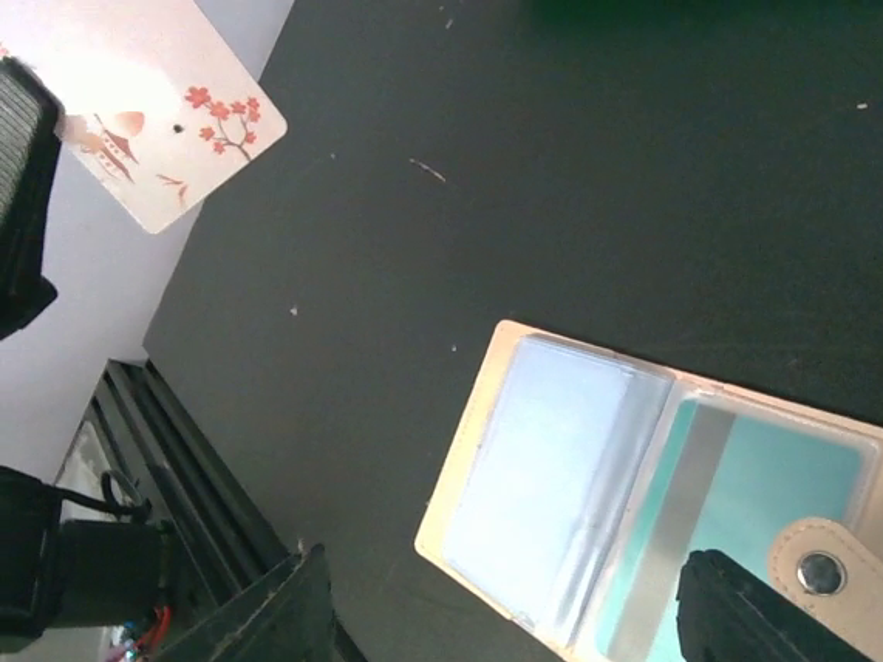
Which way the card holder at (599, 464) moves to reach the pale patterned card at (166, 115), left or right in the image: left.
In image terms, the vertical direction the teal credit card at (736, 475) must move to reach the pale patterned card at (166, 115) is up.
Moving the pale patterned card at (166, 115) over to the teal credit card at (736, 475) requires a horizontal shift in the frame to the right.
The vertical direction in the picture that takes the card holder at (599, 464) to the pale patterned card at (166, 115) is up.
